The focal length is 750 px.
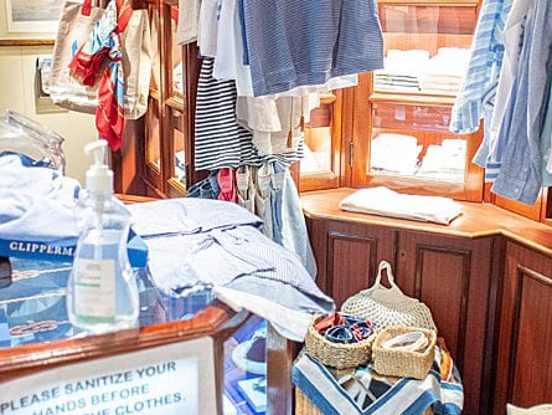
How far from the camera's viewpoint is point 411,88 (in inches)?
122

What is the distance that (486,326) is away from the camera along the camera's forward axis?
2.94 m

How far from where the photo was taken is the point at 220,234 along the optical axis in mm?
1559

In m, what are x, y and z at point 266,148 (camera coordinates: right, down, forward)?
(-0.04, -0.21, 2.61)

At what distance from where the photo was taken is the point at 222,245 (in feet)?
4.92

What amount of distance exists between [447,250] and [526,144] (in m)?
0.65

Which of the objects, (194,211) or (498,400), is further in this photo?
(498,400)

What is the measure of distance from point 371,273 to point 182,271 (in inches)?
70.3

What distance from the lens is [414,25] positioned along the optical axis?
3171 millimetres

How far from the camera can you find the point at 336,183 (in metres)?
3.32

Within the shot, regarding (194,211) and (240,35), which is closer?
(194,211)

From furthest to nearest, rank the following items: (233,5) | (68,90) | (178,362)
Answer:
1. (68,90)
2. (233,5)
3. (178,362)

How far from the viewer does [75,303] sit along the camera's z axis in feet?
3.82

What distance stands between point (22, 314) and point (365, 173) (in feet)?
7.46

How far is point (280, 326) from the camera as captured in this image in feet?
4.31

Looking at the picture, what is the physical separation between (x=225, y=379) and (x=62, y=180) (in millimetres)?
554

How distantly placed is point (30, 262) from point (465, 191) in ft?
7.34

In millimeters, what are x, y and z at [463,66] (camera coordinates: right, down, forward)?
(761, -577, 3052)

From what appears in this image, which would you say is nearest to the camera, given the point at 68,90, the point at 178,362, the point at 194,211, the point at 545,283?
the point at 178,362

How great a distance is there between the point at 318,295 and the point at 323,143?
1950 millimetres

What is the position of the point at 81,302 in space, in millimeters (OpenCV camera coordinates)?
(-299, 144, 1151)

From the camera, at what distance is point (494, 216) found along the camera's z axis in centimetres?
300

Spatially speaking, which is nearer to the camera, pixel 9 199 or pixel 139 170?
pixel 9 199
